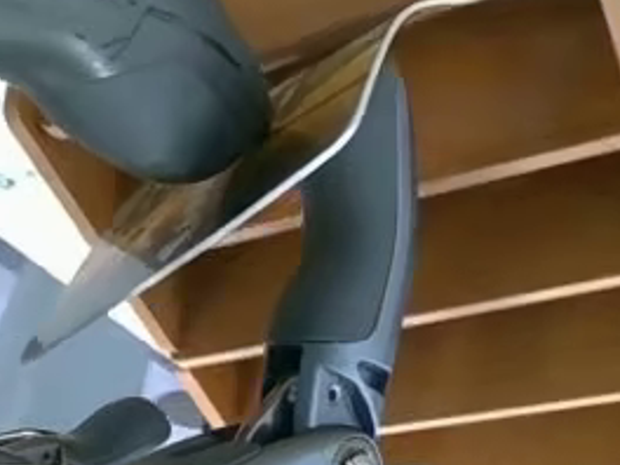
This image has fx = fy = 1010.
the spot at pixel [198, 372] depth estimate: 0.197 meters
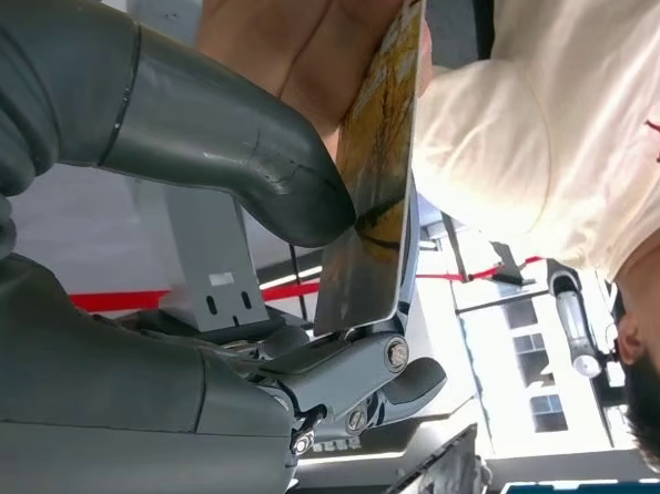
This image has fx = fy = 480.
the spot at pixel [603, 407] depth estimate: 3.953 meters
